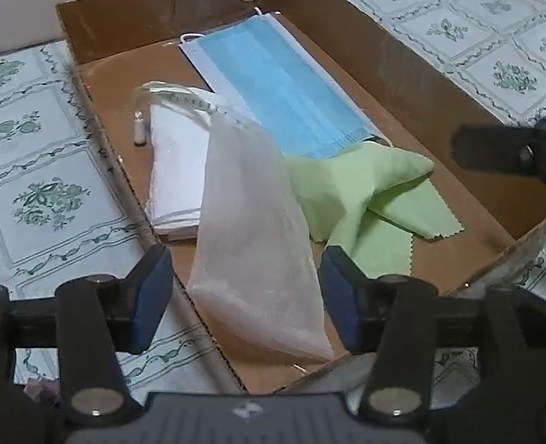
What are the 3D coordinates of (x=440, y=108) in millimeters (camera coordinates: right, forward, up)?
(115, 326, 74)

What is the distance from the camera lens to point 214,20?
430mm

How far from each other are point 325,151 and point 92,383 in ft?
0.97

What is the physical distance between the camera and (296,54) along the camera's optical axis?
1.337 ft

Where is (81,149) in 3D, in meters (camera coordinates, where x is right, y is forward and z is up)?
(-0.135, 0.337, 0.048)

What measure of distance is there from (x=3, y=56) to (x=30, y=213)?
197 mm

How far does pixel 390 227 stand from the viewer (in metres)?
0.31

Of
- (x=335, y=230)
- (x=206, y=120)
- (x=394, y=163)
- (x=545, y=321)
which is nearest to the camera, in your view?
(x=545, y=321)

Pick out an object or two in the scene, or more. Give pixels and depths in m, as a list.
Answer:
- blue face mask [279, 88]: 0.383 m
- green cloth [368, 196]: 0.268 m
- folded white cloth [179, 171]: 0.298 m
- open brown cardboard box [437, 83]: 0.319 m
- translucent white pouch [254, 246]: 0.243 m

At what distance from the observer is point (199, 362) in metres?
0.25

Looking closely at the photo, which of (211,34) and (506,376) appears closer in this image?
(506,376)

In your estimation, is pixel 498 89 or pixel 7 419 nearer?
pixel 7 419

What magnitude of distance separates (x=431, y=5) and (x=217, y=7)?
0.772ft

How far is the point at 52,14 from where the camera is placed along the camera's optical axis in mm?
394

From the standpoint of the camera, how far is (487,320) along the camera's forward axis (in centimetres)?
8.7

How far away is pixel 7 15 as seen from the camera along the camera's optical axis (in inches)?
14.79

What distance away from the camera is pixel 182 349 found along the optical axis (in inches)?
10.11

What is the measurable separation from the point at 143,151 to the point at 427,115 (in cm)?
20.0
